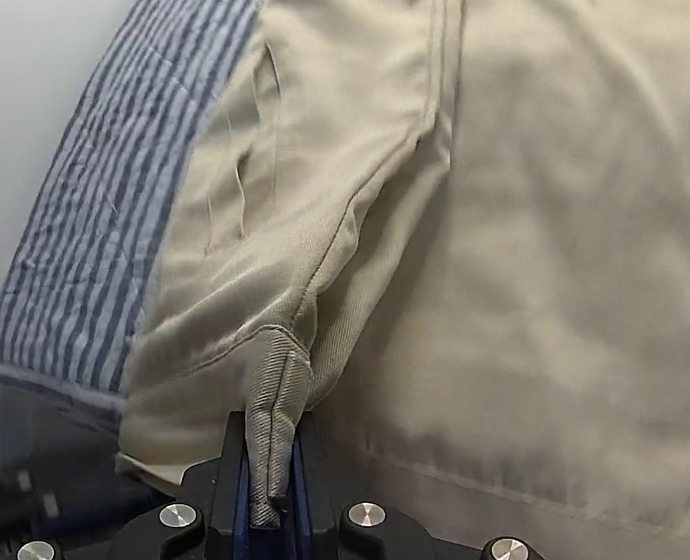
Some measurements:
Can you tell me which is farther away, point (x=53, y=187) or point (x=131, y=16)? Tell me briefly. point (x=131, y=16)
How far off is the hem at pixel (x=277, y=409) from whoever took this picture? No need to be exact. Tell me briefly. Not visible? Then just say "unknown". Roughly 4 inches.
What distance separates point (x=57, y=289) from point (x=278, y=438)? No need to be exact. Tell me briefly. Looks like 13 inches.
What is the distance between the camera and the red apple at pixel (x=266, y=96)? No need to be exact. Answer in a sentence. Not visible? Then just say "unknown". unknown
